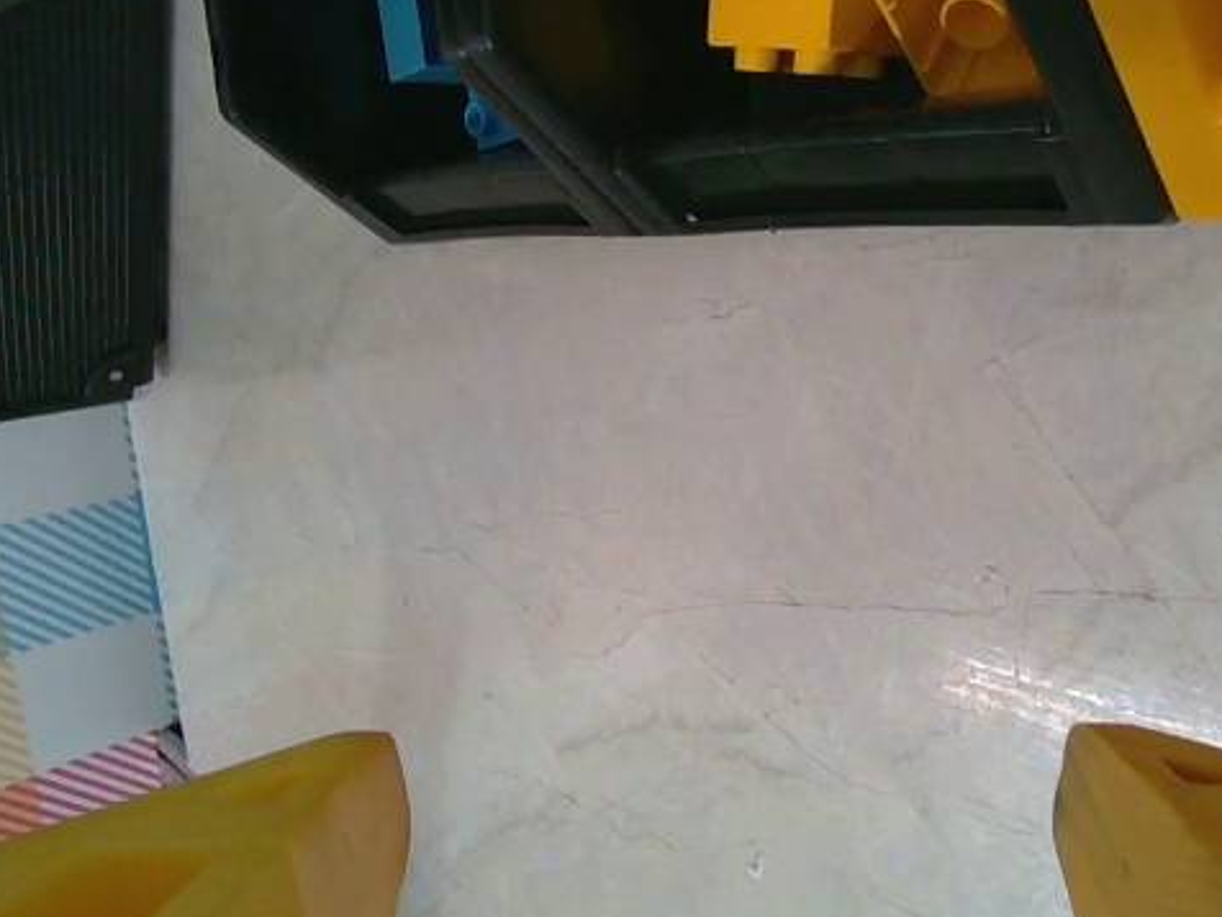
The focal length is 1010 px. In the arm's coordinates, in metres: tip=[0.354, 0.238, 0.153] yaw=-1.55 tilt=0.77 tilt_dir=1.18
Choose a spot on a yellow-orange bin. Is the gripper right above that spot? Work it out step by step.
Yellow-orange bin: pixel (1187, 16)
Going straight down, the gripper lands at: (1205, 484)
Offset right in the image ≈ 0.012 m
Offset up in the image ≈ 0.076 m
Image right, in the arm's axes = (cos(yaw), sin(yaw)) = (cos(-1.55), sin(-1.55)) = (0.021, -1.000)
Image up, in the arm's axes = (-sin(yaw), cos(yaw)) = (1.000, 0.021)
Move = offset right · image right + offset up · image up = 0.012 · (0.021, -1.000) + 0.076 · (1.000, 0.021) = (0.076, -0.010) m
Target = tip + move = (0.354, 0.238) + (0.076, -0.010) = (0.430, 0.228) m
Distance to move = √(0.076² + (-0.010)²) = 0.077 m
Lined up (within 0.02 m)? 0.077 ≥ 0.02, so no
